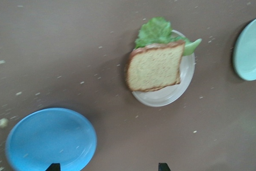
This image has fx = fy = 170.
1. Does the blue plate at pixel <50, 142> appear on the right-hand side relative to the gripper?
no
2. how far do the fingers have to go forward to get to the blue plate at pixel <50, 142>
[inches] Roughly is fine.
roughly 9 inches
